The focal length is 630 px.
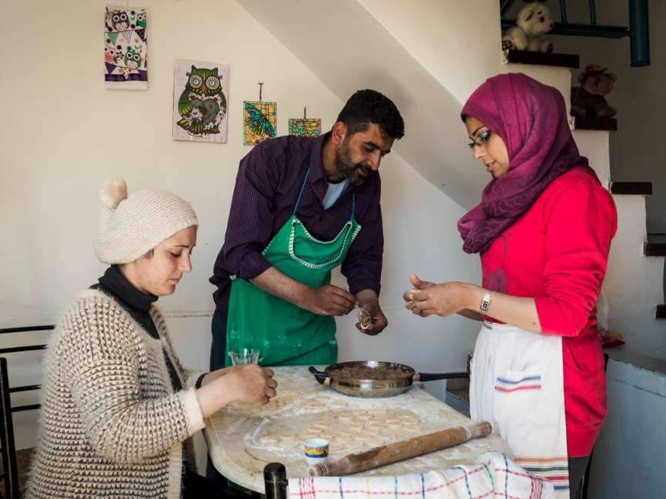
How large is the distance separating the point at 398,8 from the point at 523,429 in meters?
1.74

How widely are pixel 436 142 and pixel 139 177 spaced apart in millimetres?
1565

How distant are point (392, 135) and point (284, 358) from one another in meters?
1.03

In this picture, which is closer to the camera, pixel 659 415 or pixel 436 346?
pixel 659 415

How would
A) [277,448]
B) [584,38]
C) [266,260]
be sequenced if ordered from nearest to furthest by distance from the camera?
[277,448]
[266,260]
[584,38]

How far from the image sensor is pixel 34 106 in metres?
3.13

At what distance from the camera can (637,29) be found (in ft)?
9.45

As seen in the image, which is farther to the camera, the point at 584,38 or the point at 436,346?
the point at 584,38

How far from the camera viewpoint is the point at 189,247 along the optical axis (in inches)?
71.0

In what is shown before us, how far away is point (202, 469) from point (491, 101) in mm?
2476

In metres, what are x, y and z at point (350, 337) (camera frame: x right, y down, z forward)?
(0.10, 0.52, 3.70)

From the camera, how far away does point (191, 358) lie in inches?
135

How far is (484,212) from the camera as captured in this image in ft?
6.83

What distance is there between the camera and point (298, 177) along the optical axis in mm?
2714

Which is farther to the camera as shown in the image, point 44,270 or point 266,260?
point 44,270

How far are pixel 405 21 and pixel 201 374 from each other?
164 cm

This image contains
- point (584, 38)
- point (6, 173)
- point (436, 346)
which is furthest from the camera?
point (584, 38)

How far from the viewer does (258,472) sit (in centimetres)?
143

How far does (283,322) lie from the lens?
2636 millimetres

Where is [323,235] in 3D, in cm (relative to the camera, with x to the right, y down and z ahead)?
(-4, -6, 277)

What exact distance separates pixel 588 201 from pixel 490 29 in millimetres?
1265

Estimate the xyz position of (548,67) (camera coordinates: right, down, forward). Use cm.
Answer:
(94, -80, 275)

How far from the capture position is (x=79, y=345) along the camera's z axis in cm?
152
